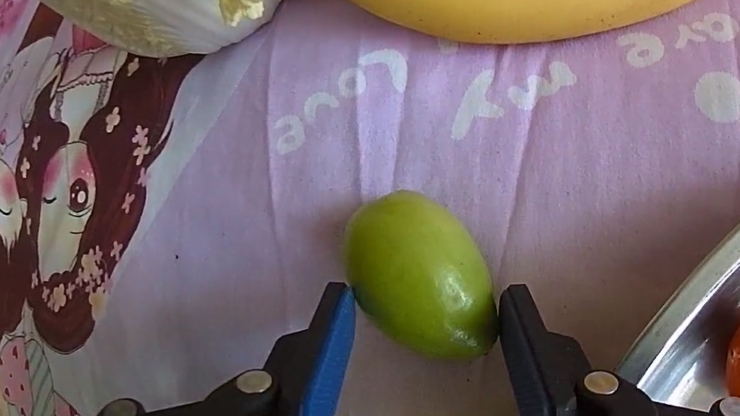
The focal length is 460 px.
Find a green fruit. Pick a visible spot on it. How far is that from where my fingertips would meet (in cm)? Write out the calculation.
Where the fingertips would meet: at (425, 301), depth ≈ 12.9 cm
Green fruit: at (419, 276), depth ≈ 11.3 cm
Ahead = object depth − fingertip depth = 11.3 − 12.9 = -1.6 cm
Right of the fingertips ≈ -0.2 cm
Down from the fingertips ≈ -1.1 cm
Distance = √(ahead² + right² + down²) = √((-1.6)² + (-0.2)² + (-1.1)²) = 2.0 cm
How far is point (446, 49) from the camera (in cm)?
16.0
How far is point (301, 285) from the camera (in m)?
0.155
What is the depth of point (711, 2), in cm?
13.6
